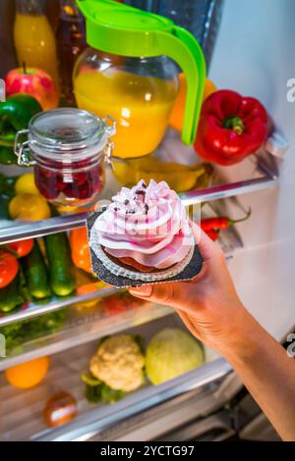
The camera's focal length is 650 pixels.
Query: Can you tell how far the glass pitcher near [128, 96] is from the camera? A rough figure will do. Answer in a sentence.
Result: From the lens, the glass pitcher near [128, 96] is about 75 cm away.
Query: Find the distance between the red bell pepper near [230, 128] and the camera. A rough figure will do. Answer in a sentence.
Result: The depth of the red bell pepper near [230, 128] is 79 cm.
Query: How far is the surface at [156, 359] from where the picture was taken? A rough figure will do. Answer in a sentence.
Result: The camera is separated from the surface at [156, 359] by 101 cm.
